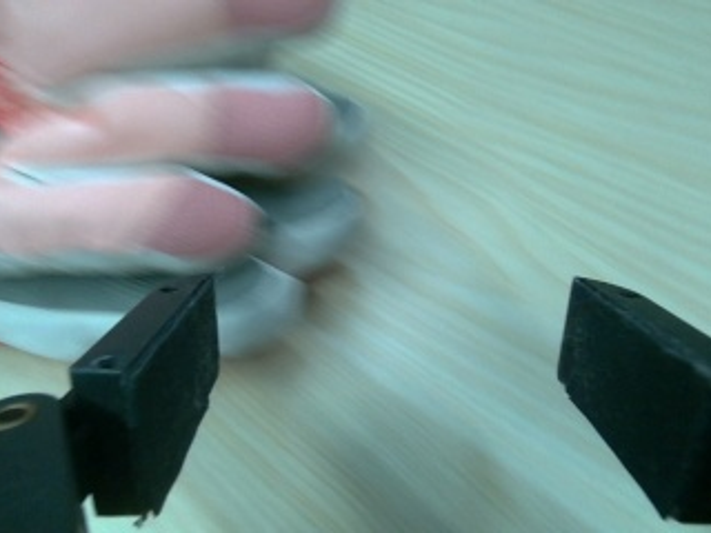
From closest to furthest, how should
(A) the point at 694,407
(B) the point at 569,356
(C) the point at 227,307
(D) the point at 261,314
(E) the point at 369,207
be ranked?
1. (A) the point at 694,407
2. (B) the point at 569,356
3. (C) the point at 227,307
4. (D) the point at 261,314
5. (E) the point at 369,207

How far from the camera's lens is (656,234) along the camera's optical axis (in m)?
0.170

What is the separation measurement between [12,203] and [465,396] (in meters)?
0.132

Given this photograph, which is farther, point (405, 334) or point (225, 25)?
point (405, 334)

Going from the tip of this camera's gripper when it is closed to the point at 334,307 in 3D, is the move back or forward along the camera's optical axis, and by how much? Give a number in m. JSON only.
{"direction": "forward", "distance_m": 0.045}

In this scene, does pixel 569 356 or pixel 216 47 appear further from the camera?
pixel 216 47

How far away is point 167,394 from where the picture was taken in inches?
2.88

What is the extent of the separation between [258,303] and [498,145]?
0.118 m

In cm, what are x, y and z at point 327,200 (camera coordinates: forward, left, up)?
(17.1, 1.0, 2.3)

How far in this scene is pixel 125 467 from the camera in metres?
0.064

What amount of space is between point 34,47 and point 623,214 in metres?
0.196

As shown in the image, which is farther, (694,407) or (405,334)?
(405,334)

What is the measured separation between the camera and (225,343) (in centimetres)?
13.7

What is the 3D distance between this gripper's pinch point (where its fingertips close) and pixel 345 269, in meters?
0.053

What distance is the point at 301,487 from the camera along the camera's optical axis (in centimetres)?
12.9

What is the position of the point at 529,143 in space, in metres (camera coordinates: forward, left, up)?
(0.195, -0.069, 0.049)

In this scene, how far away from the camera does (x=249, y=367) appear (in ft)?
0.481

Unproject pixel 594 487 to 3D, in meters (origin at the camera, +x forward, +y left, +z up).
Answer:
(0.128, -0.063, -0.058)

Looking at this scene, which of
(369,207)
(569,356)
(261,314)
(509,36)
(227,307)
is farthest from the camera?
(509,36)

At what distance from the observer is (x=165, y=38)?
129 mm

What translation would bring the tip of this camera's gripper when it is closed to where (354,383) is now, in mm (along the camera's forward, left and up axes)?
(31, 6, -28)

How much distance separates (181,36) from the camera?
12.9cm

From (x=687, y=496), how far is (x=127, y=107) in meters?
0.141

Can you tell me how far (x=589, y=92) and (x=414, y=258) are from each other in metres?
0.117

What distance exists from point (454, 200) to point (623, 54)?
0.121 m

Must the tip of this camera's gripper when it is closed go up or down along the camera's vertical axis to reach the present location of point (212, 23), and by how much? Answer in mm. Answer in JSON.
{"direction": "up", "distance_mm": 71}

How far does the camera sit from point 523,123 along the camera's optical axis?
7.90 inches
